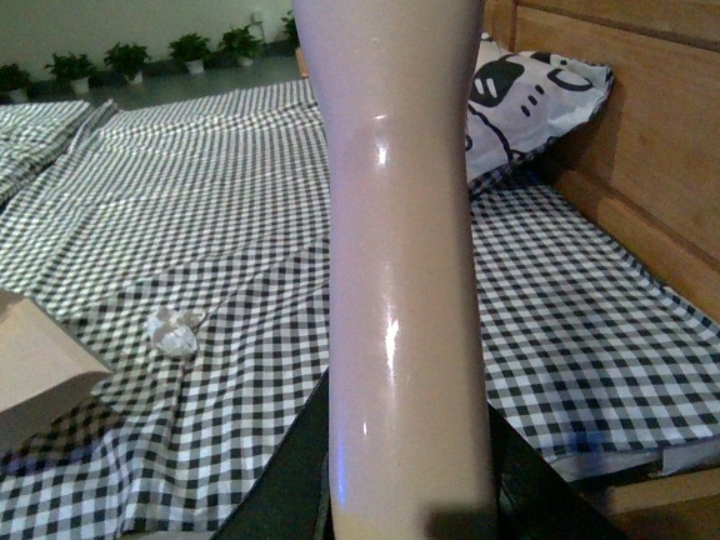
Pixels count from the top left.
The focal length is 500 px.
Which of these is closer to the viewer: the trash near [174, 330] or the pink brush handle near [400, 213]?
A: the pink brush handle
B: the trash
A: the pink brush handle
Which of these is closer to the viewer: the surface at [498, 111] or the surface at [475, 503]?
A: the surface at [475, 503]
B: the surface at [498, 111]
A: the surface at [475, 503]
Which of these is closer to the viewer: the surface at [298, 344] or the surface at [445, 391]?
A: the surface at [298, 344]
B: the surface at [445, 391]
B: the surface at [445, 391]
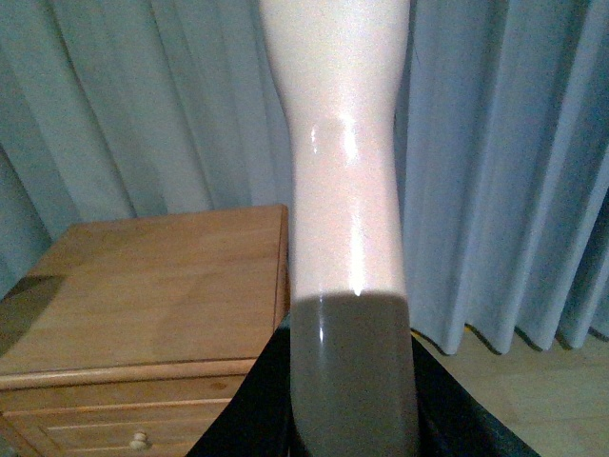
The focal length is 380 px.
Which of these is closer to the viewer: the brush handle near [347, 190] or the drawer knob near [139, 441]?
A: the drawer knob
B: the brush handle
B: the brush handle
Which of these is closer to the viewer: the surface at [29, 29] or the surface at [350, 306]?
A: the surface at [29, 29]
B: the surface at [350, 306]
B: the surface at [350, 306]
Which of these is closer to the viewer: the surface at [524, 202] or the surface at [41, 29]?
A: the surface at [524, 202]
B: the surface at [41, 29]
B: the surface at [41, 29]
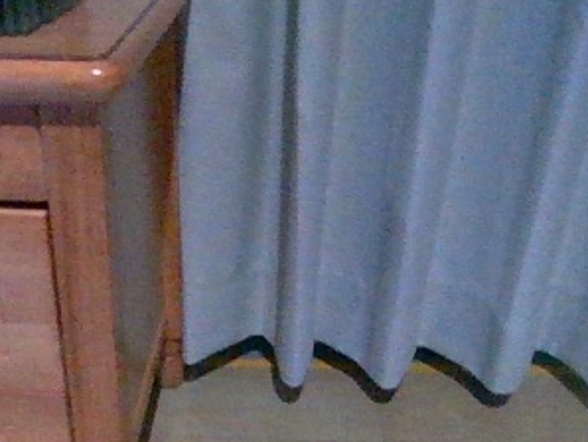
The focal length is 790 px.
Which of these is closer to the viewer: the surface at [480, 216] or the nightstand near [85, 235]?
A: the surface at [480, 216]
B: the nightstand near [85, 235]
B: the nightstand near [85, 235]
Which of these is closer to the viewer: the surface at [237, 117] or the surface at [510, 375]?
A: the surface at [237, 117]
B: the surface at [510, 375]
A: the surface at [237, 117]
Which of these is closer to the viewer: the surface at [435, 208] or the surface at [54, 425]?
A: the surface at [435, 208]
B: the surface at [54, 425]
B: the surface at [54, 425]
